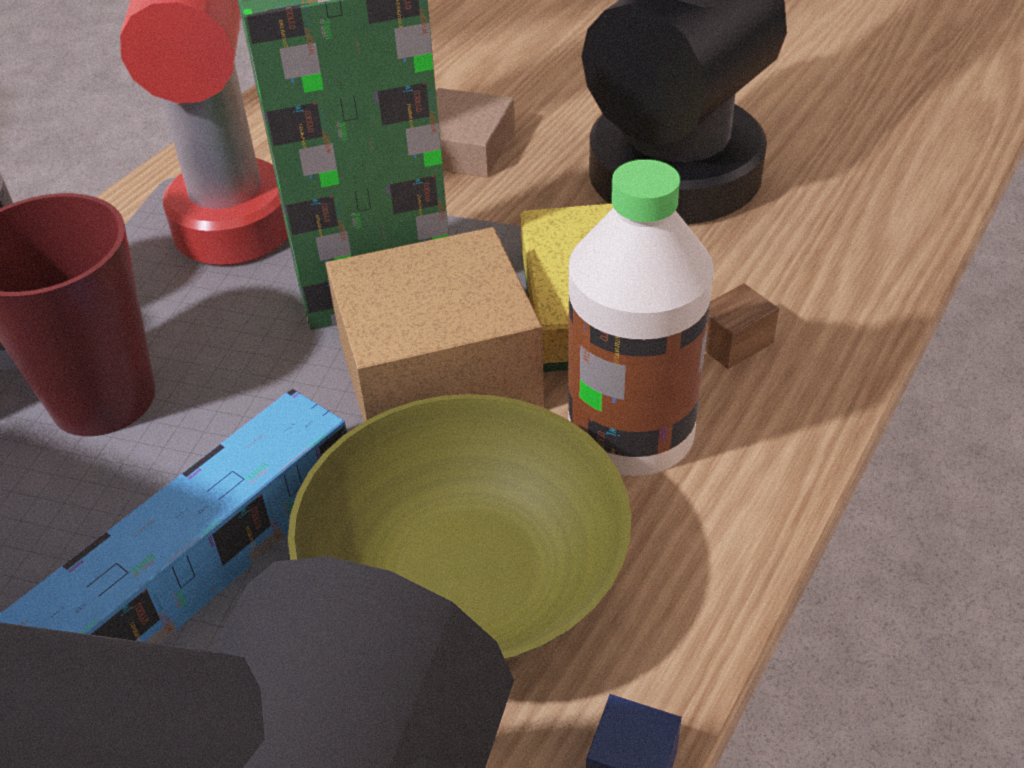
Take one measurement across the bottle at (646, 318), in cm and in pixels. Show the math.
Real span ~ 6.6 cm
Edge pixels: (569, 318), (707, 318)
Span in the image = 707 - 569 = 138 px
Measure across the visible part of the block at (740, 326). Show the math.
Real span ~ 3.9 cm
Edge pixels: (722, 295), (755, 353)
Span in the image = sqrt((755 - 722)**2 + (353 - 295)**2) = 67 px
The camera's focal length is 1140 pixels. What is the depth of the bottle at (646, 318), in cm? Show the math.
Depth = focal length * real span / span in the image = 1140 * 6.6 / 138 = 54.5 cm
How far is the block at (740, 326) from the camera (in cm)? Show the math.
Depth = focal length * real span / span in the image = 1140 * 3.9 / 67 = 66.4 cm
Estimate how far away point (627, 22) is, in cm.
68.4
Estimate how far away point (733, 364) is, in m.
0.659
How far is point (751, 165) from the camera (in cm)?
74.7
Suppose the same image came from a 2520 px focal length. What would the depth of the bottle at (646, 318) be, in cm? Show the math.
Depth = focal length * real span / span in the image = 2520 * 6.6 / 138 = 120.5 cm
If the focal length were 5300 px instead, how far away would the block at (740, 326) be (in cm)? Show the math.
Depth = focal length * real span / span in the image = 5300 * 3.9 / 67 = 308.5 cm
